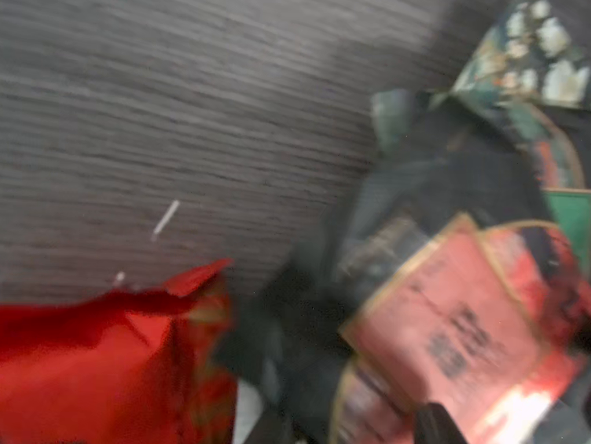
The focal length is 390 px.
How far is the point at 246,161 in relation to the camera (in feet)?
0.324

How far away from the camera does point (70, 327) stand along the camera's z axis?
7.3cm

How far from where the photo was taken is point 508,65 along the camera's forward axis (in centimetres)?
9.4

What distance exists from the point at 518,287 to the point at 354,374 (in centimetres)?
4.3

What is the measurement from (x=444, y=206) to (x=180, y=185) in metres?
0.061

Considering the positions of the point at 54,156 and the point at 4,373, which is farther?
the point at 54,156

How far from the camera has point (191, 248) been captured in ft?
0.325

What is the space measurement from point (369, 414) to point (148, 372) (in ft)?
0.153

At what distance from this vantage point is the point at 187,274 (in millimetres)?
97

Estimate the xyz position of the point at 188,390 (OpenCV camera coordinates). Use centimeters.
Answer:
(-2.0, 3.1, 8.1)

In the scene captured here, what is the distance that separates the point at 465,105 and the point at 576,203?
0.040 metres

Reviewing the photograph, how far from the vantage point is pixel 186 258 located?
99 mm

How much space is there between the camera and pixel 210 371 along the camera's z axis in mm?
84

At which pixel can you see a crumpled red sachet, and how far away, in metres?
(52, 416), 0.069 metres

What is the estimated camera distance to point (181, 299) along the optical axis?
8.5 centimetres

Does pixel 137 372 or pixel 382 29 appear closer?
pixel 137 372

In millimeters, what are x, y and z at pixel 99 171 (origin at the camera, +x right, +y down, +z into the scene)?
(-42, -11, 90)
